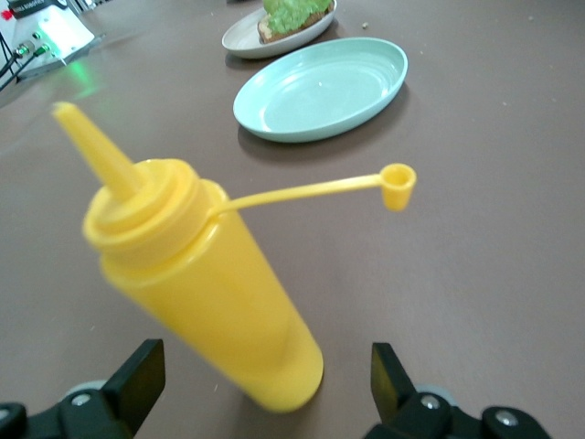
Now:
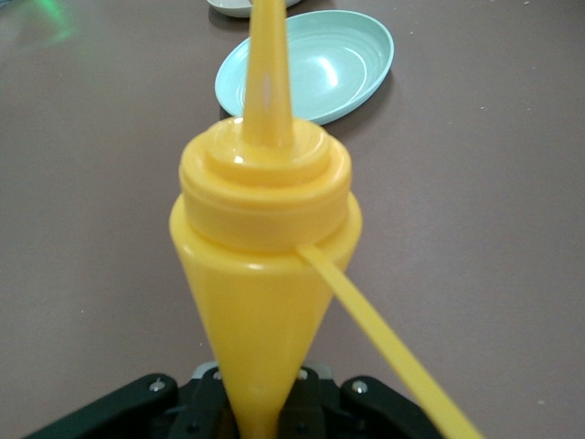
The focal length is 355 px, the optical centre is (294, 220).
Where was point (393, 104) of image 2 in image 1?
[412, 110]
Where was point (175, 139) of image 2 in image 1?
[193, 161]
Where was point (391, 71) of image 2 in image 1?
[406, 84]
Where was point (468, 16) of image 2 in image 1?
[475, 35]
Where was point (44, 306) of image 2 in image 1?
[50, 328]
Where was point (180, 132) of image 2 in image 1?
[198, 154]
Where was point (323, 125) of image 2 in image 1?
[342, 135]
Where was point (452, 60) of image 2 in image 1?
[466, 69]
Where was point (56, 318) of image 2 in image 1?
[61, 339]
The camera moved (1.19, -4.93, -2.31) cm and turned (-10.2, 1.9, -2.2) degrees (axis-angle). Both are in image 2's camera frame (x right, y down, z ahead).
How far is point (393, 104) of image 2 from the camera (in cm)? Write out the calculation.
Same point in image 1: (412, 110)
Lens distortion: small
With the camera's turn undone = (412, 110) rotated by (10.2, -1.9, 2.2) degrees = (413, 42)
Shift in y = 42 - 104 = -62 px
Pixels from centre = 42 - 220 = -178 px
Depth = (focal length * move down - pixels from centre * move ahead) / shift = (355 * (-4.93) - (-178) * (-2.31)) / (-62) = (-1750.15 - 411.18) / (-62) = -2161.33 / (-62) = 34.9 cm
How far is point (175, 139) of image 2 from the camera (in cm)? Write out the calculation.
Same point in image 1: (193, 161)
Lens distortion: small
With the camera's turn undone = (193, 161) rotated by (10.2, -1.9, 2.2) degrees = (179, 88)
Shift in y = 88 - 139 = -51 px
Pixels from centre = 88 - 220 = -132 px
Depth = (focal length * move down - pixels from centre * move ahead) / shift = (355 * (-4.93) - (-132) * (-2.31)) / (-51) = (-1750.15 - 304.92) / (-51) = -2055.07 / (-51) = 40.3 cm
